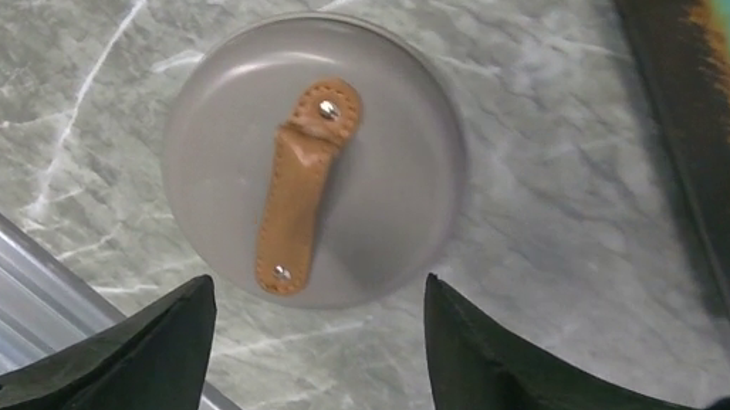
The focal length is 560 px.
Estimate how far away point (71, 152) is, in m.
0.222
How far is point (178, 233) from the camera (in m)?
0.235
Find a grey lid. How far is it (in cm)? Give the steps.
Location: (396, 180)
Edge pixels: (313, 14), (313, 308)
Apparent size = 308 - 14 = 294 px
Actual size ≈ 10.6 cm
Distance from the camera = focal length × actual size / apparent size = 560 × 10.6 / 294 = 20.2 cm
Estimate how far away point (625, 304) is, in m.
0.222
